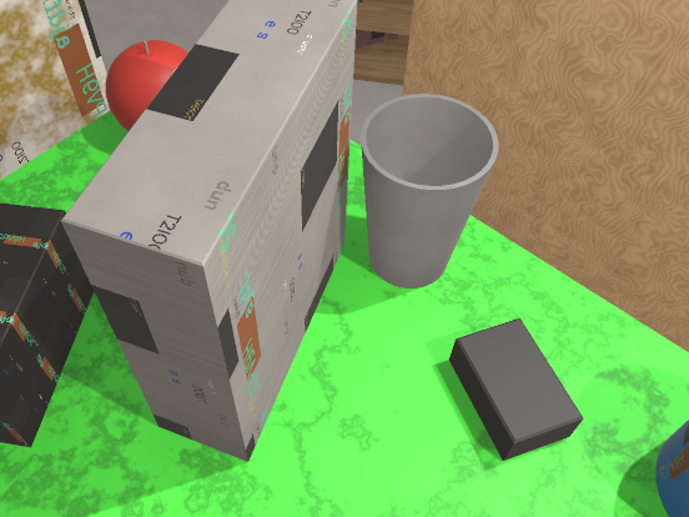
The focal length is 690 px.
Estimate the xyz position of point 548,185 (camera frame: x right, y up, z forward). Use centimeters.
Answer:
(26.7, 9.7, 93.1)

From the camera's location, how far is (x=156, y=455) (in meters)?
0.400

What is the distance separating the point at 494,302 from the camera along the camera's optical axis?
47.2 cm

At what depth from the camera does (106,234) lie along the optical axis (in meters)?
0.246

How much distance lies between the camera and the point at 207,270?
245 mm

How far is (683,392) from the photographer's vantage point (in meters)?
0.438

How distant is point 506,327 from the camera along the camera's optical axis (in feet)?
1.397

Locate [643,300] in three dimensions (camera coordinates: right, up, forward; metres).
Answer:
(0.393, -0.055, 0.945)

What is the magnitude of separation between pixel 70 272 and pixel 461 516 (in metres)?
0.275

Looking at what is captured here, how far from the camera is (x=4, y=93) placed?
2.460ft

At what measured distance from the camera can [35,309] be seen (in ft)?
1.257

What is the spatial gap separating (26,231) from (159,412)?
5.24 inches

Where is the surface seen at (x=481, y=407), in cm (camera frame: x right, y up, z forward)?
(8.0, -8.8, 41.5)

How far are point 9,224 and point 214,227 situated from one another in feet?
0.700

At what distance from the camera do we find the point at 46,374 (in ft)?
1.336
